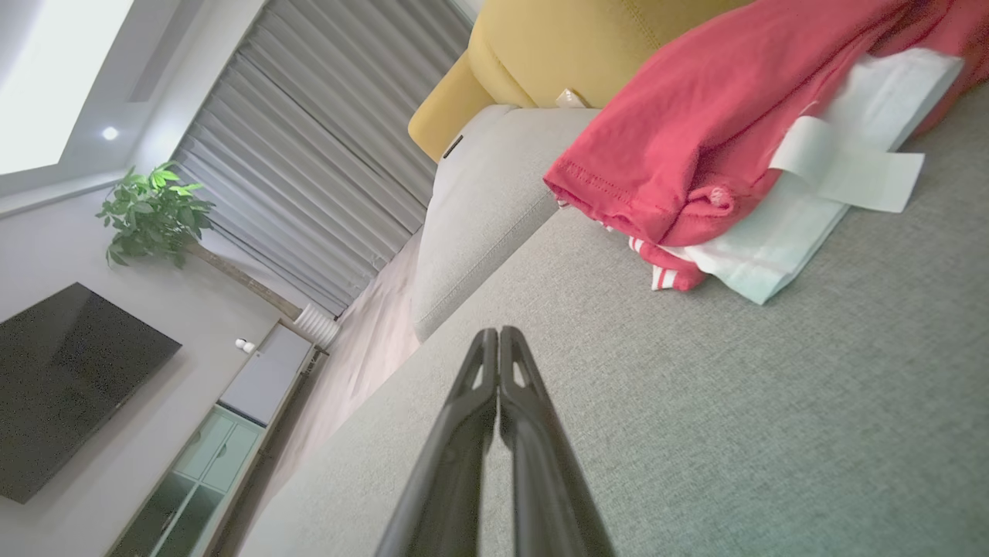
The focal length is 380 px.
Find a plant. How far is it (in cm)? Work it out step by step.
Position in the image: (155, 209)
Edges: (114, 263), (187, 183)
Span in pixels = sqrt((187 - 114)**2 + (263 - 183)**2) = 108 px
Actual span ~ 81.0 cm
Distance from the camera = focal length * actual span / span in pixels = 380 * 81.0 / 108 = 285.0 cm
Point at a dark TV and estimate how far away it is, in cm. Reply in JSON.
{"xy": [70, 387], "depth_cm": 190.8}
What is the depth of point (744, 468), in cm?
14.0
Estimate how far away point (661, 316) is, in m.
0.21
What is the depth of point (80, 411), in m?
1.88
